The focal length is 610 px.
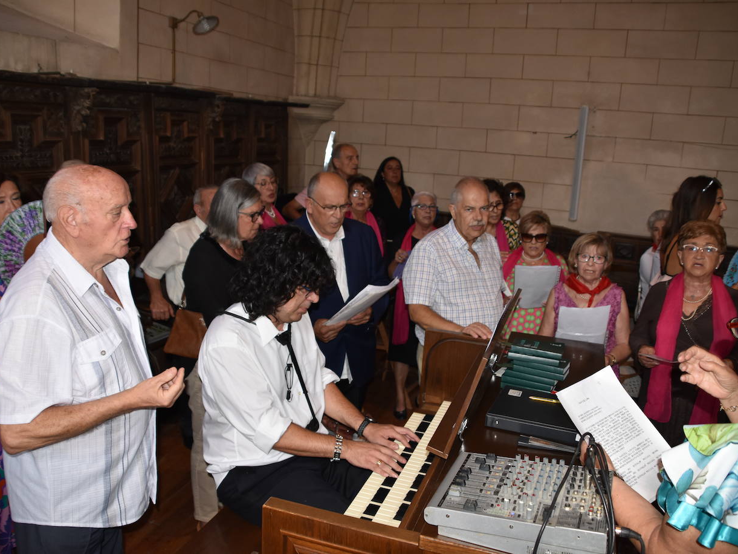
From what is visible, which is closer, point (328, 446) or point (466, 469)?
point (466, 469)

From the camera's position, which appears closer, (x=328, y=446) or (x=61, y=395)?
(x=61, y=395)

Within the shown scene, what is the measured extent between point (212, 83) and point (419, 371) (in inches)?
150

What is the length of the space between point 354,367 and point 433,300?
622mm

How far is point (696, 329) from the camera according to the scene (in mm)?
2856

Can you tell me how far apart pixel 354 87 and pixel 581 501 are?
6.79m

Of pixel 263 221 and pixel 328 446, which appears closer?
pixel 328 446

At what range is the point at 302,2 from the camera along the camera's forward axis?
7050mm

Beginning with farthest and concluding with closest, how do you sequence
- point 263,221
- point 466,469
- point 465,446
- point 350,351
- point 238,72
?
point 238,72 > point 263,221 > point 350,351 > point 465,446 > point 466,469

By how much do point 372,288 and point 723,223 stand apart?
526 centimetres

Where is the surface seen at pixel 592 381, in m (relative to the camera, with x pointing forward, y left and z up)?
(1.85, -0.67, -0.32)

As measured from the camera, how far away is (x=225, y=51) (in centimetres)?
600

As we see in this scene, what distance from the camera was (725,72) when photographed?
6240mm

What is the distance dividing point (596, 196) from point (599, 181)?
167 millimetres

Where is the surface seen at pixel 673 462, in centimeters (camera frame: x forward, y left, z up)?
(124, -62, -38)

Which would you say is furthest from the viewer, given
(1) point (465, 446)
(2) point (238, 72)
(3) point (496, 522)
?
(2) point (238, 72)

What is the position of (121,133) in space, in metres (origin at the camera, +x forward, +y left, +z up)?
(4.61, 1.86, 1.08)

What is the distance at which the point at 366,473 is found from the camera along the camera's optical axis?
7.30 ft

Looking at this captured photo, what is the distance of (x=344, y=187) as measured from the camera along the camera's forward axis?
327cm

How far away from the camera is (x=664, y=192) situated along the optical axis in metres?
6.59

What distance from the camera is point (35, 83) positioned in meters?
3.82

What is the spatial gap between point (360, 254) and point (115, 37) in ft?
9.02

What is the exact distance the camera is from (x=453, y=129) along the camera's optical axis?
7.24 m
